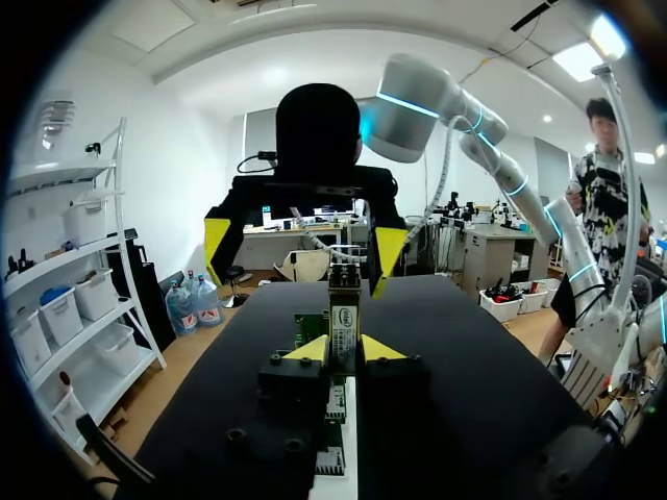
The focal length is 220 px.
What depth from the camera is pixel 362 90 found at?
93.91 inches

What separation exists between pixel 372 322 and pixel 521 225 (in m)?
2.74

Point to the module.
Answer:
(344, 314)

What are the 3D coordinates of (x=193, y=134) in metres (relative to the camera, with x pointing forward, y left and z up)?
(2.007, 1.926, 1.534)

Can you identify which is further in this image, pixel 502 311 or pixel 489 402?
pixel 502 311

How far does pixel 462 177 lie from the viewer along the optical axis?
2730 mm

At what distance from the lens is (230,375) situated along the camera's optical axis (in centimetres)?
31.8

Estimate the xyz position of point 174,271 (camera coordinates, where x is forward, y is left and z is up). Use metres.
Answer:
(1.868, 1.843, -0.185)

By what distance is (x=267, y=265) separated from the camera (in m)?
3.22

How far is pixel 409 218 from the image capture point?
2.83 meters

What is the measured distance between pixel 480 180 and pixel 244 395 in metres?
3.56

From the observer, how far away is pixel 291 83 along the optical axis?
2.35 metres

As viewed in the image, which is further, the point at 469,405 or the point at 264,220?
the point at 264,220

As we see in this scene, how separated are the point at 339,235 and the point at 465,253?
54.77 inches

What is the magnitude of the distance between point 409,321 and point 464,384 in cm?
23.2

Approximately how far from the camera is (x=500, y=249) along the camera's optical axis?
5.456 ft

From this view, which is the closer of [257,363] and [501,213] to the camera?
[257,363]

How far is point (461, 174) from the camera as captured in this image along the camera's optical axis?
2.72m
